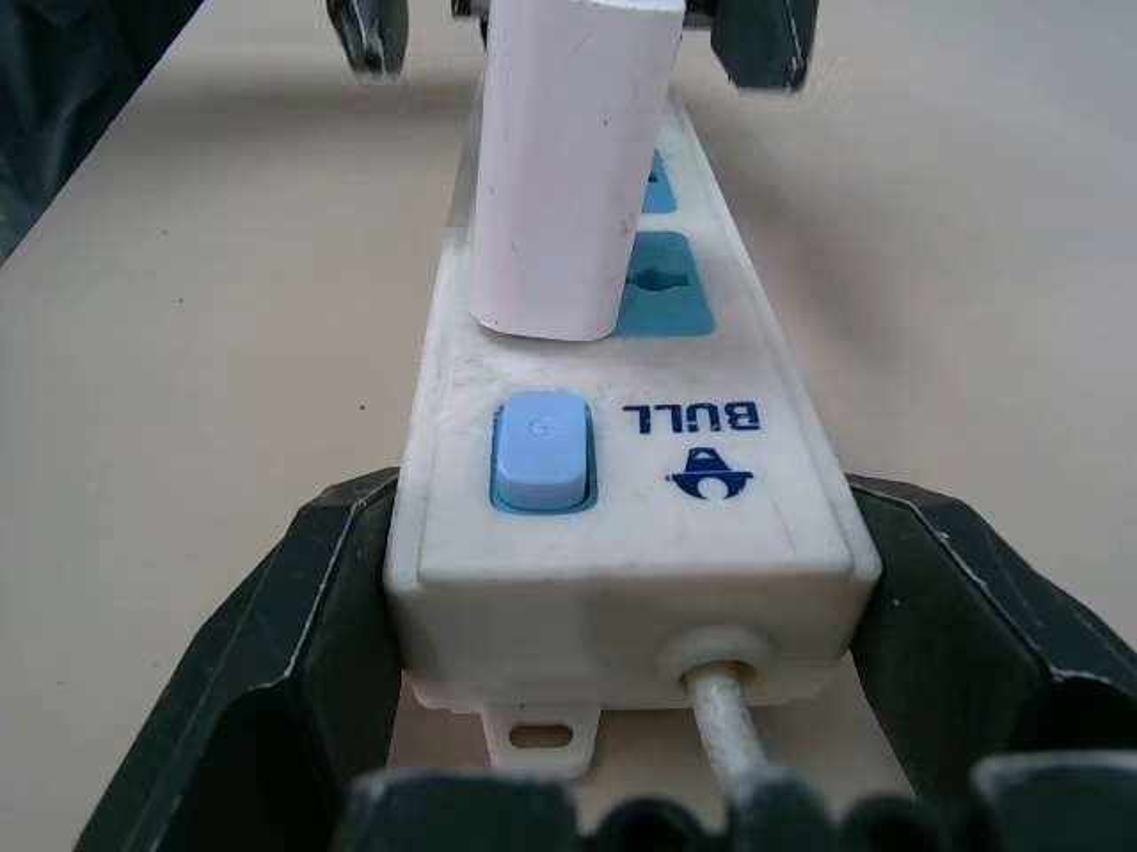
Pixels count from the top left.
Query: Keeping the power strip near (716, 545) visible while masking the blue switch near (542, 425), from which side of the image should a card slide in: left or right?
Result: left
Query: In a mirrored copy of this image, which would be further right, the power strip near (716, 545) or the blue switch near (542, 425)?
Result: the blue switch
